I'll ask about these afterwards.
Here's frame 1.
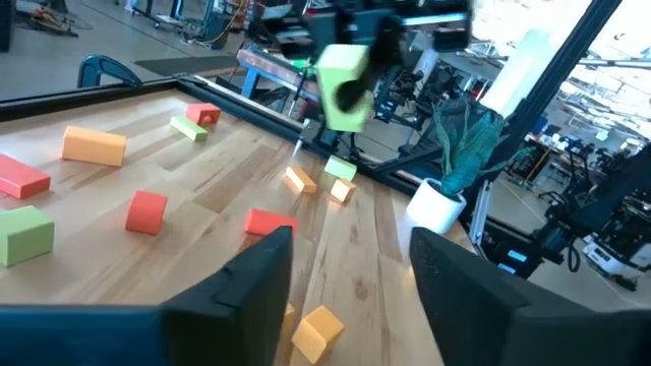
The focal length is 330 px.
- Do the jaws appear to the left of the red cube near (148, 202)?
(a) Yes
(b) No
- (b) No
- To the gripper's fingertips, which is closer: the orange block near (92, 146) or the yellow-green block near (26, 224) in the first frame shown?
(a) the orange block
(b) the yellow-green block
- (b) the yellow-green block
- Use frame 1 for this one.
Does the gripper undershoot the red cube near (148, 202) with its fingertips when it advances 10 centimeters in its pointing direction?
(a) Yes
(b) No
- (a) Yes
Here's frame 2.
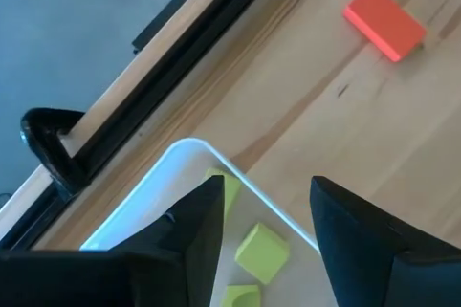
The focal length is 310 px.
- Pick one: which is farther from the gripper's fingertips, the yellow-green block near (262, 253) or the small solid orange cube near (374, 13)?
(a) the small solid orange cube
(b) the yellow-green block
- (a) the small solid orange cube
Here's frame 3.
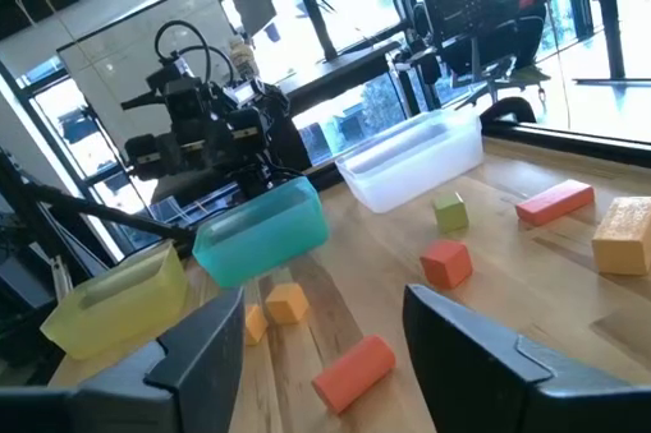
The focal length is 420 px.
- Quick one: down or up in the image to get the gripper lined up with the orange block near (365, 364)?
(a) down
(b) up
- (a) down
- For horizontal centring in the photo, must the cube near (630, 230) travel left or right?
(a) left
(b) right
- (a) left
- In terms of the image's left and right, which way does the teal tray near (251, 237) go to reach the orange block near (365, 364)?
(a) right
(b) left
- (a) right
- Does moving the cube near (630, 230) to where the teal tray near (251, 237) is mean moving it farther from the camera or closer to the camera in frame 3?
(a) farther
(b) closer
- (a) farther
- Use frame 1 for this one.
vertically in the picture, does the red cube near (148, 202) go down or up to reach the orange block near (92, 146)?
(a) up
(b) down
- (a) up
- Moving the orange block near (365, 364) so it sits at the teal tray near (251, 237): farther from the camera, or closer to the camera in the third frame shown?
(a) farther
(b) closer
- (a) farther
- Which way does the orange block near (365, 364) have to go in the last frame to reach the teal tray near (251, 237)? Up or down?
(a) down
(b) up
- (b) up
